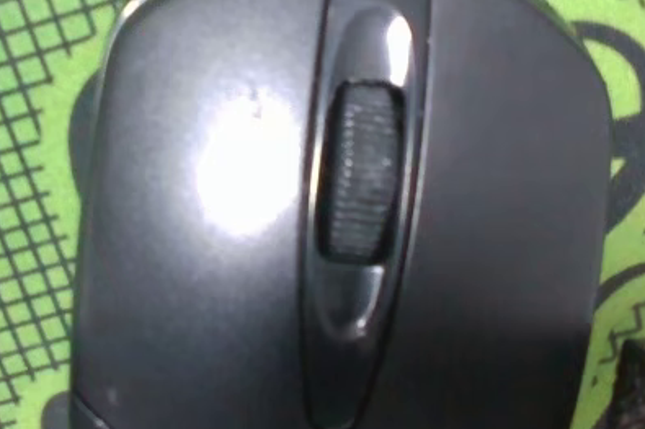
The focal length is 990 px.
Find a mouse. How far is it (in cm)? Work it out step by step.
Pixel: (348, 170)
Edge pixels: (81, 237), (602, 250)
Apparent size = sqrt((602 - 81)^2 + (250 - 237)^2) = 521 px
Physical size: about 5.7 cm
Distance from the camera = focal length * physical size / apparent size = 990 * 5.7 / 521 = 10.8 cm
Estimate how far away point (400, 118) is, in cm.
10.5
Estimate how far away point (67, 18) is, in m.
0.124
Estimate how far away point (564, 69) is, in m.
0.108
